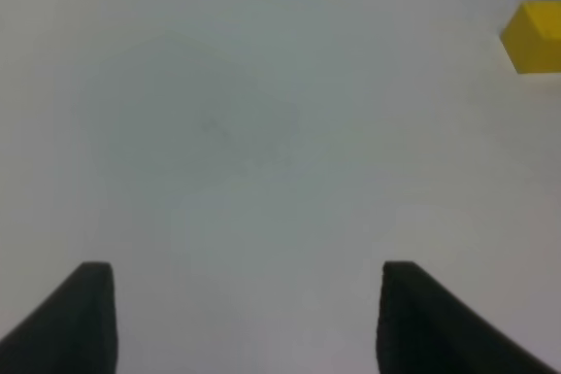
Is the yellow block on the left or right of the gripper as seen in the photo? With the gripper as reference, the yellow block sits to the right.
how much further does the gripper need to advance to be level with the yellow block Only counting the approach direction, the yellow block is forward of the fingertip plane by 358 millimeters.
